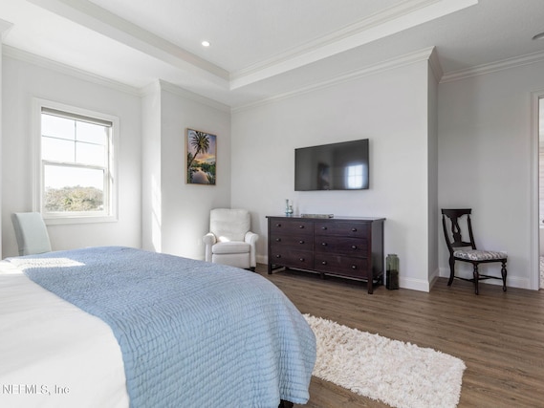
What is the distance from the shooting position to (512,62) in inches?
141

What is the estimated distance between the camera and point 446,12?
2.73 meters

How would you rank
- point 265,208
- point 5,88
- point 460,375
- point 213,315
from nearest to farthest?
point 213,315 → point 460,375 → point 5,88 → point 265,208

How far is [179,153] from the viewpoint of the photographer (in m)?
4.47

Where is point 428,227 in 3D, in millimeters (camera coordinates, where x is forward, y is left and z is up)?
(3474, -1834, -280)

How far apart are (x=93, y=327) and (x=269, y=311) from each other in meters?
0.68

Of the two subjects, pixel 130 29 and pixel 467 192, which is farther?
pixel 467 192

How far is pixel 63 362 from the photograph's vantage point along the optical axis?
0.73 m

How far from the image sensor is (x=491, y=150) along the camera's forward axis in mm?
3744

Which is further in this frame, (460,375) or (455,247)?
(455,247)

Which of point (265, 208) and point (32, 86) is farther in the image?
point (265, 208)

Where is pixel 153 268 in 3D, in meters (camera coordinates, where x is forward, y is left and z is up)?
(1.59, 0.64, -0.35)

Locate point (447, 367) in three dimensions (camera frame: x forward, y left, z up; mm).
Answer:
(1860, -1101, -1023)

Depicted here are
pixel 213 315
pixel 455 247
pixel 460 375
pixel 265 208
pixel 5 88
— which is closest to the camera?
pixel 213 315

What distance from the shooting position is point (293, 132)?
182 inches

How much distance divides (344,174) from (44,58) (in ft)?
12.8

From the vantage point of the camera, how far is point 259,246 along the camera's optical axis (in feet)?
16.7

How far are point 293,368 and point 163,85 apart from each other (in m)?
4.11

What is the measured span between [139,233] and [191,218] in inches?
31.4

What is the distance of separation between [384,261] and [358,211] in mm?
720

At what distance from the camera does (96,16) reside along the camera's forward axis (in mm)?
2929

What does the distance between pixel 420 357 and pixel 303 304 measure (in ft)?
4.18

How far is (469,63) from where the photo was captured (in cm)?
369
